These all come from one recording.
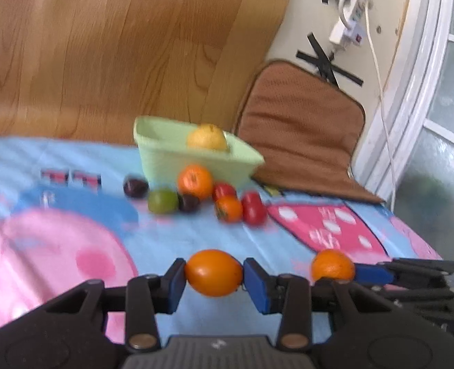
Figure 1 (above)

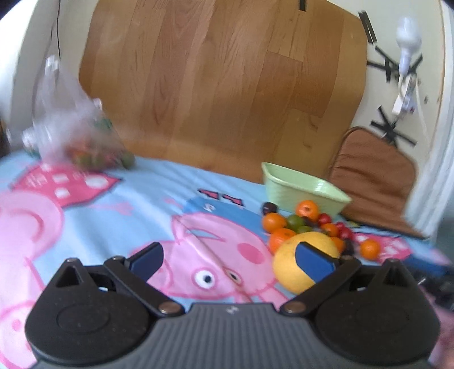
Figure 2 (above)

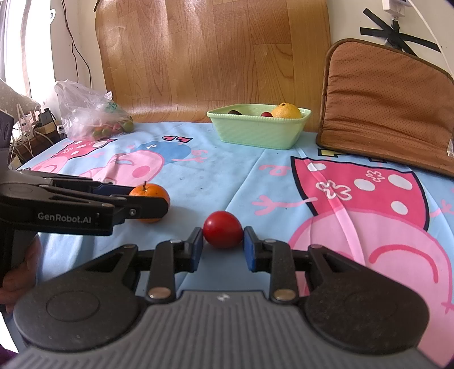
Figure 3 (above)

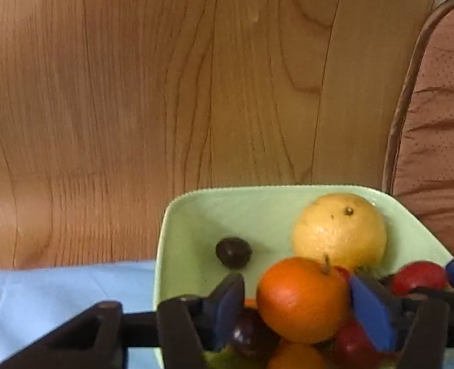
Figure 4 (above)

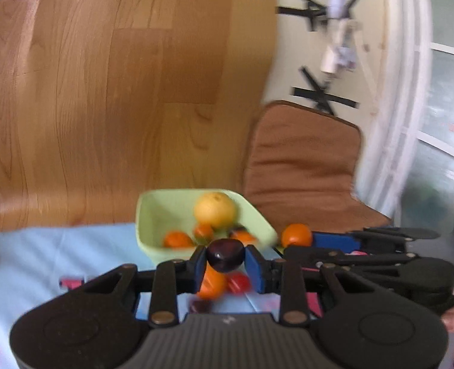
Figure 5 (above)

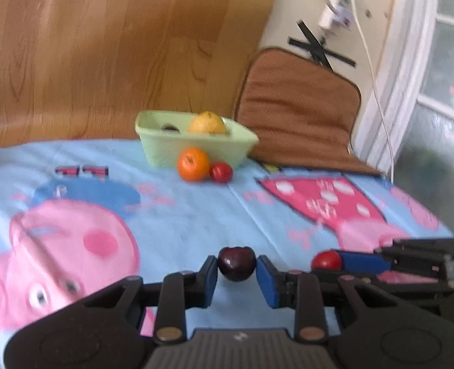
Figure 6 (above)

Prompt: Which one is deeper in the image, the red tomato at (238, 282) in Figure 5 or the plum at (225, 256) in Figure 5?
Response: the red tomato

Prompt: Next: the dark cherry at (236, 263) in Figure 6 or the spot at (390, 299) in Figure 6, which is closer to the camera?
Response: the spot at (390, 299) in Figure 6

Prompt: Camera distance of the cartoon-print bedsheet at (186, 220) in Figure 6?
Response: about 227 mm

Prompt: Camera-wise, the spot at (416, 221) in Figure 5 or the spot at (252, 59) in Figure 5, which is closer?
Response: the spot at (252, 59) in Figure 5

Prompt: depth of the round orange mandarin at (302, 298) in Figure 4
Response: about 131 mm

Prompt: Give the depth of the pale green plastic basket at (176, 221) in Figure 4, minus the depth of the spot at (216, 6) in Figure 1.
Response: -114 mm

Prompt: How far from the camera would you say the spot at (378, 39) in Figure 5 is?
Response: about 435 mm

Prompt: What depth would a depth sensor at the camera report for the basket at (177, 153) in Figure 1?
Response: about 284 mm

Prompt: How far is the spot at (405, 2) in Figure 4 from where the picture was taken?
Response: about 236 mm

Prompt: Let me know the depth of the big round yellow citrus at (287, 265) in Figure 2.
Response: about 175 mm

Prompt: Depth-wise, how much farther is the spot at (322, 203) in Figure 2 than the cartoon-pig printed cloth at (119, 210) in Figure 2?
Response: about 111 mm

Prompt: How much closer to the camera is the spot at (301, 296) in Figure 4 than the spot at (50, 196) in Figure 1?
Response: 81 mm

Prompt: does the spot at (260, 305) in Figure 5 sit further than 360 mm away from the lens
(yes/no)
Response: no

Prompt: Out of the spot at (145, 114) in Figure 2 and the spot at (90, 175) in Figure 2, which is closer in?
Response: the spot at (90, 175) in Figure 2

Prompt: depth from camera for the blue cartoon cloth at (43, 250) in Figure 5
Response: about 232 mm

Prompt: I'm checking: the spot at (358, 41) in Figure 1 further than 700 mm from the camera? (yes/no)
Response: no

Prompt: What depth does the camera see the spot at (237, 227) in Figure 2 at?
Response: about 279 mm

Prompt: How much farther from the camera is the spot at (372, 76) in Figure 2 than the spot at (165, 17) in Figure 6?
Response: 80 mm

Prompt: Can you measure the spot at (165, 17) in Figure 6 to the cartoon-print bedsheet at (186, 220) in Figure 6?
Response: about 357 mm

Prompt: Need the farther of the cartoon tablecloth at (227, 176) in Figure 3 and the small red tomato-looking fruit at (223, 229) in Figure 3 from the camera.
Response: the cartoon tablecloth

